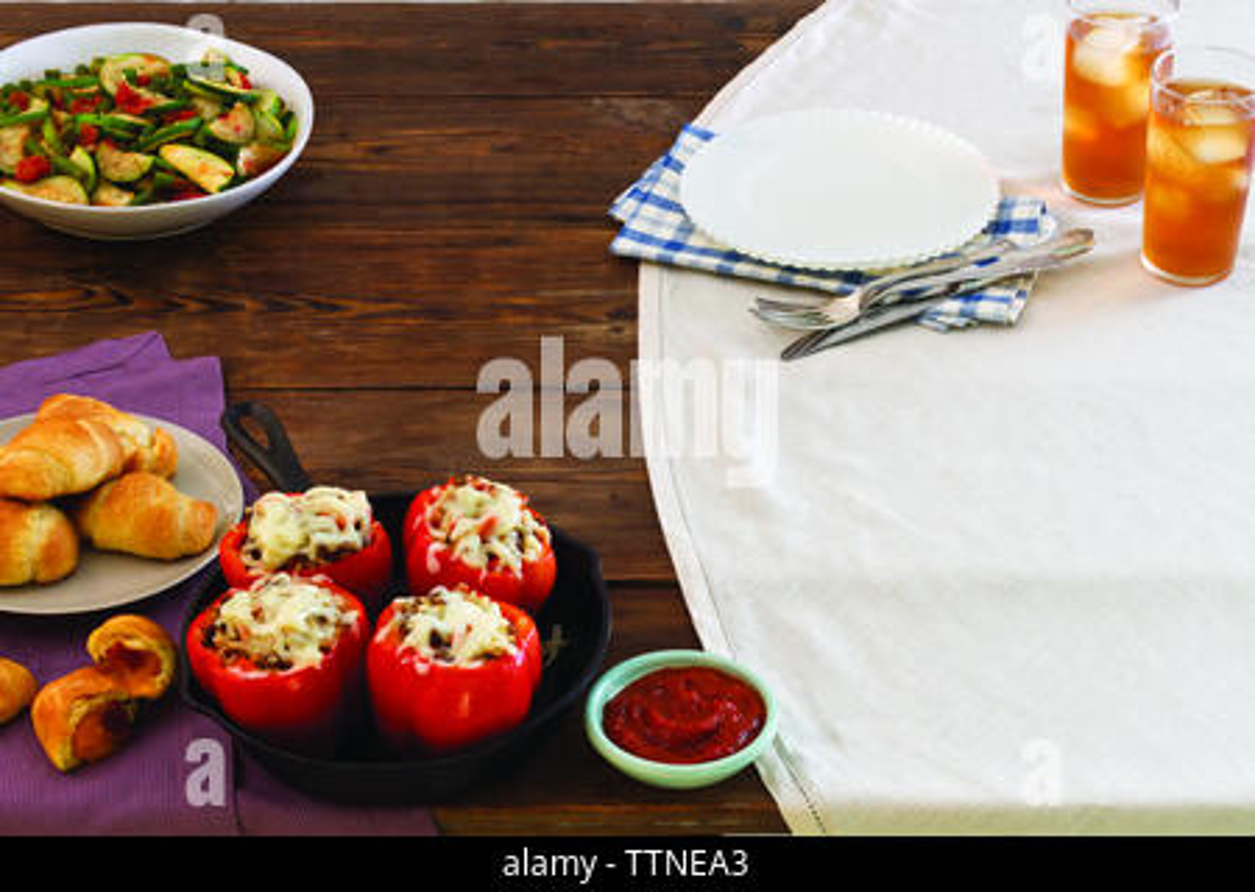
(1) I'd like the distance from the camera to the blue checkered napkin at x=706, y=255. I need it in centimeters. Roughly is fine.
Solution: 177cm.
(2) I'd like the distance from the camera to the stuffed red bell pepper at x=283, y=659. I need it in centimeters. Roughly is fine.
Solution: 125cm.
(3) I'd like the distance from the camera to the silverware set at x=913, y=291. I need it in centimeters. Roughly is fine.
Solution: 170cm.
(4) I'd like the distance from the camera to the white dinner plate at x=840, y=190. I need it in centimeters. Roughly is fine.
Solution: 182cm.
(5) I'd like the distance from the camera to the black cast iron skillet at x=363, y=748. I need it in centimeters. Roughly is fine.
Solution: 130cm.
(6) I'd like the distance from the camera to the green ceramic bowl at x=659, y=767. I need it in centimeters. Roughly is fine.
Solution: 129cm.
